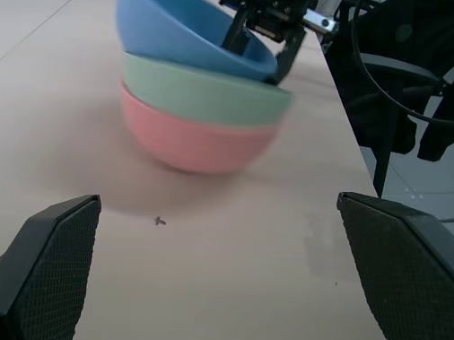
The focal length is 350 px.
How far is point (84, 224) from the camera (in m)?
0.088
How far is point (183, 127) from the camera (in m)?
0.243
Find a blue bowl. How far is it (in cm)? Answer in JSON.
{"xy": [168, 24], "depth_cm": 21.4}
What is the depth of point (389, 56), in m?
0.938
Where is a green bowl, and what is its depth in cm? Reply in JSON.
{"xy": [194, 94], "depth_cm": 22.6}
